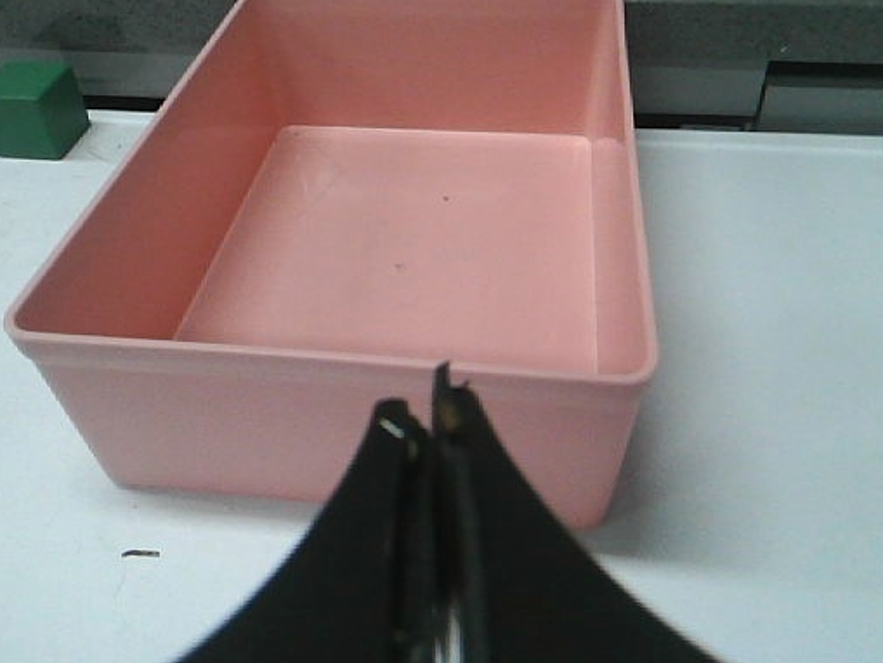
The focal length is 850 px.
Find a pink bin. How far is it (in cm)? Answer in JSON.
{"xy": [333, 424], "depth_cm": 32.4}
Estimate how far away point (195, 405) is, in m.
0.328
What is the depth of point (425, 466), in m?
0.095
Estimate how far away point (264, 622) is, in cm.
6.7
